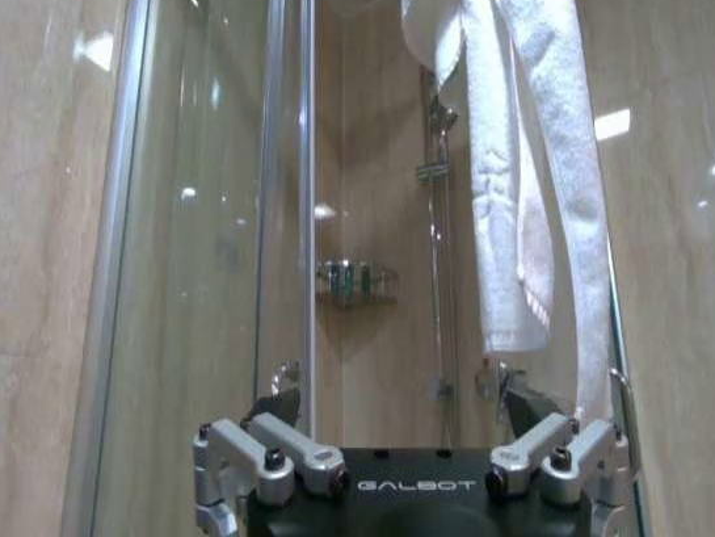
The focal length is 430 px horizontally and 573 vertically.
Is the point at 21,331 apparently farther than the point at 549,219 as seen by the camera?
Yes

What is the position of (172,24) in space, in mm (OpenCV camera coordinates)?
(-403, -400, 945)

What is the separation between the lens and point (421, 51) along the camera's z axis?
2.248 ft

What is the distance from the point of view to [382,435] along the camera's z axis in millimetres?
1330

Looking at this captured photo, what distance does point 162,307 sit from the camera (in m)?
0.710

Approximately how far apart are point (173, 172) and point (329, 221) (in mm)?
746

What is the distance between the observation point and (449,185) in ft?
4.450

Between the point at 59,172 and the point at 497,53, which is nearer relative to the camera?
the point at 497,53

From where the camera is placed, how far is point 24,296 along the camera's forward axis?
684 mm

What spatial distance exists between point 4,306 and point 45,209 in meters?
0.130

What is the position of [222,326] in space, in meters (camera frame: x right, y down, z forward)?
(-0.197, 0.062, 0.636)

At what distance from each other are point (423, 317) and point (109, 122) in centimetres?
89.9

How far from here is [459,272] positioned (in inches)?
51.19

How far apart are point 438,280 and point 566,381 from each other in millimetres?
840

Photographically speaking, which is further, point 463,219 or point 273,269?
point 463,219

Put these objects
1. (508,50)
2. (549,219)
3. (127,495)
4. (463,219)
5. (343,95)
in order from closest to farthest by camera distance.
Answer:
(549,219), (508,50), (127,495), (463,219), (343,95)

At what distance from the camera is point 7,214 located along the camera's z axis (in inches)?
26.67

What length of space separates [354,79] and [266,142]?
1.098m

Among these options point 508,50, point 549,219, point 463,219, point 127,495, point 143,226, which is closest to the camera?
point 549,219

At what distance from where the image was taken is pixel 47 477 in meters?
0.686

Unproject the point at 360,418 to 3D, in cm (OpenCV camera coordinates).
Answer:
(0.8, 35.8, 138.4)

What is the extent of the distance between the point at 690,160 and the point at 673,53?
24.5 centimetres

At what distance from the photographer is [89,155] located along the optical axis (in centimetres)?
79.3
